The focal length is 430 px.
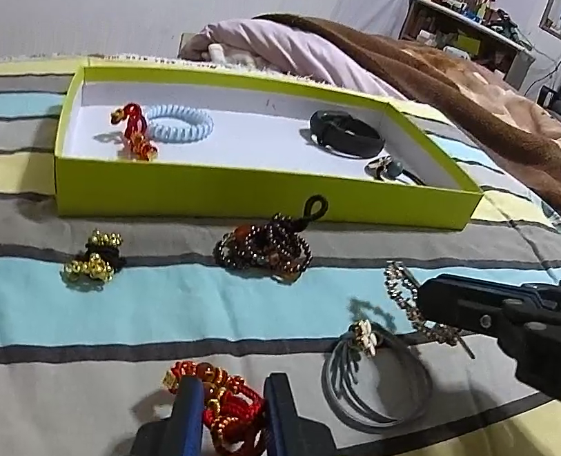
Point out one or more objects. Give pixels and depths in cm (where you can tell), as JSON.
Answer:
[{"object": "dark bead bracelet", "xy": [264, 246]}, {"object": "grey flower hair tie", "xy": [375, 374]}, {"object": "gold bell tie", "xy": [94, 261]}, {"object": "red knot charm", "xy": [136, 133], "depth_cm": 25.1}, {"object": "lime-green tray", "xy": [237, 199], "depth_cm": 21.9}]

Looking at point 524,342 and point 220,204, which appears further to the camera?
point 220,204

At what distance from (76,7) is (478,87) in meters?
1.117

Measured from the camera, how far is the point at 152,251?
193mm

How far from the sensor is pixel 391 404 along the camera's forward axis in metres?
0.162

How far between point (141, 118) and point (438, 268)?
21.1cm

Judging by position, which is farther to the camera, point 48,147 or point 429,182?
point 429,182

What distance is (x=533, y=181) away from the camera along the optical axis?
2.055 feet

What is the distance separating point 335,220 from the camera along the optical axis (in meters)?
0.253

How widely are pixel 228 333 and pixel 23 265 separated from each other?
95 mm

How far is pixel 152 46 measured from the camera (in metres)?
1.300

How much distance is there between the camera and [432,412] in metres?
0.165

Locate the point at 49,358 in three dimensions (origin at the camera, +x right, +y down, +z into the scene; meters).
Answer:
(-0.084, 0.047, 0.133)

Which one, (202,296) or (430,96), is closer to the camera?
(202,296)

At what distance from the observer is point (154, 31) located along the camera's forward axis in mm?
1268

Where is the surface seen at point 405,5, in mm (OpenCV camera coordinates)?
(750, -1303, 2159)

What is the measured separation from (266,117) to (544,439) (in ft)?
1.006

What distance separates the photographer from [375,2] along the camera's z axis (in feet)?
6.443
